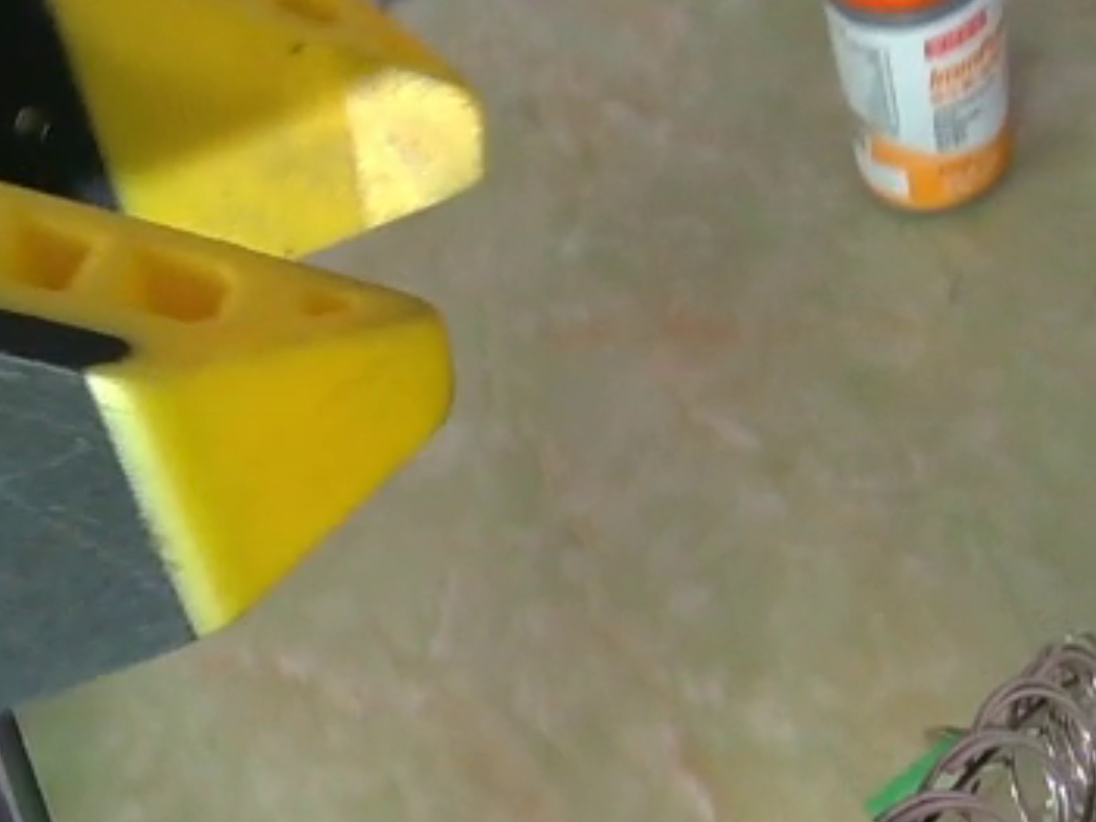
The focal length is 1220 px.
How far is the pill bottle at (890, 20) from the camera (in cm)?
34.8
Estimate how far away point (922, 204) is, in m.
0.411
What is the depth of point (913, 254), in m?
0.414
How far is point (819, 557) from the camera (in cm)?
37.9
